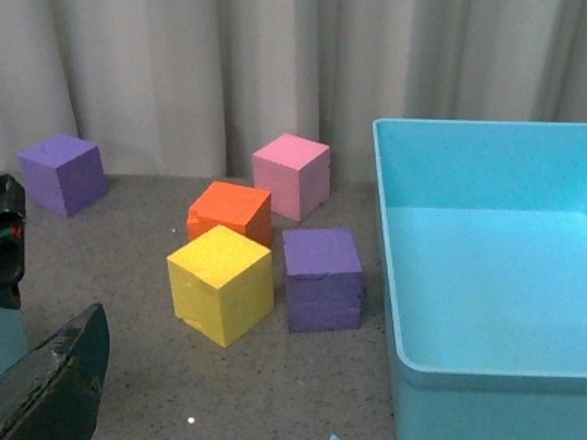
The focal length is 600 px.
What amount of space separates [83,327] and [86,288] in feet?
1.55

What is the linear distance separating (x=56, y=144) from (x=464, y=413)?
507mm

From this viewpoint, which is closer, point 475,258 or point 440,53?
point 475,258

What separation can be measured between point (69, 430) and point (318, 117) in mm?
616

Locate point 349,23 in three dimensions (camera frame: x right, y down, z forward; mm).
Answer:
(61, -216, 642)

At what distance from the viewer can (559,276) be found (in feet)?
1.78

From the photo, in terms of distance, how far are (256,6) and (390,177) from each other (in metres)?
0.23

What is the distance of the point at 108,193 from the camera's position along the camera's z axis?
672 mm

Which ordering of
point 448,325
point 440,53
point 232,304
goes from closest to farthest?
point 232,304, point 448,325, point 440,53

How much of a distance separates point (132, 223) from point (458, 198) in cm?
34.4

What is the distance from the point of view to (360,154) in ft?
2.36

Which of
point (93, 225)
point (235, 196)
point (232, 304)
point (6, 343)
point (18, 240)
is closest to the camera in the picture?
point (18, 240)

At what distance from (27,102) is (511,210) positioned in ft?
1.79

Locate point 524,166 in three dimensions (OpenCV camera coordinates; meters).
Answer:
(0.238, -0.055, 0.610)

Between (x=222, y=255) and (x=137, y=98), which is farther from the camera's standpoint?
(x=137, y=98)

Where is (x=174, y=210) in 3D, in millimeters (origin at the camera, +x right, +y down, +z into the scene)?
(-128, -11, 641)

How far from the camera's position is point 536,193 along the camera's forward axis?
62.3cm

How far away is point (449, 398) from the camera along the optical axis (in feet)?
1.10

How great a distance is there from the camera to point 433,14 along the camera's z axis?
0.62m

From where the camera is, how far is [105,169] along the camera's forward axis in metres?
0.72

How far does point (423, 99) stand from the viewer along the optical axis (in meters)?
0.67

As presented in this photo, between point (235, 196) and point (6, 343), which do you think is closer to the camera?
point (6, 343)

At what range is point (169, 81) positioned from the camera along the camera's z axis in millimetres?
641
